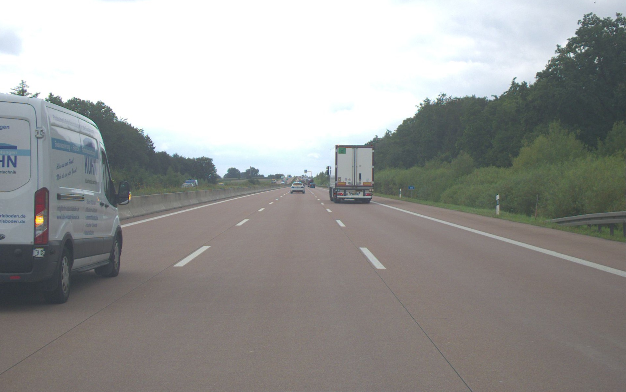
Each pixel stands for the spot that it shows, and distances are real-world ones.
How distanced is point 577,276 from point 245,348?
9554 mm

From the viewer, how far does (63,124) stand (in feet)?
42.9

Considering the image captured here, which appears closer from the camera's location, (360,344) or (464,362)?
(464,362)

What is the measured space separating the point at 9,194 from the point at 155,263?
9812 millimetres

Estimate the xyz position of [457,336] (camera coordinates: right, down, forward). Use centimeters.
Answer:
(146, 143, 1113)

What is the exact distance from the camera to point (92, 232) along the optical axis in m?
14.6

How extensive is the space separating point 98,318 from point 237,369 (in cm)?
371

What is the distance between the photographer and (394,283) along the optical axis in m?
16.9

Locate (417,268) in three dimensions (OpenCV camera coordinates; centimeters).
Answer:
(188, 134, 1964)

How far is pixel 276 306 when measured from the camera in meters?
13.7

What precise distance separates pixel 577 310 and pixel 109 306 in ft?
18.6

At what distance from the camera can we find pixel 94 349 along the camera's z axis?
10.1 metres

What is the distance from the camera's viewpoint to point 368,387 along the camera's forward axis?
8.27m

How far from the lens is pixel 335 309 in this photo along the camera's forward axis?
13378 millimetres

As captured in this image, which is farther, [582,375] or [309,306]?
[309,306]

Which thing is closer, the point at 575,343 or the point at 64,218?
the point at 575,343

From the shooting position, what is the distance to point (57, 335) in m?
11.0

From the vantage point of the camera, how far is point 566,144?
212ft

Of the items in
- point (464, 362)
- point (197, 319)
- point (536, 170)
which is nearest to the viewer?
point (464, 362)

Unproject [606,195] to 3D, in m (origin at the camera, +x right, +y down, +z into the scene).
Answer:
(11.51, 0.13, 43.48)

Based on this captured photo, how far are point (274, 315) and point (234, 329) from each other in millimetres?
1201

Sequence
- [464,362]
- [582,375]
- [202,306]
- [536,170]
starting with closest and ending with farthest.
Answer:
1. [582,375]
2. [464,362]
3. [202,306]
4. [536,170]

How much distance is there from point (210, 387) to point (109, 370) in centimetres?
111
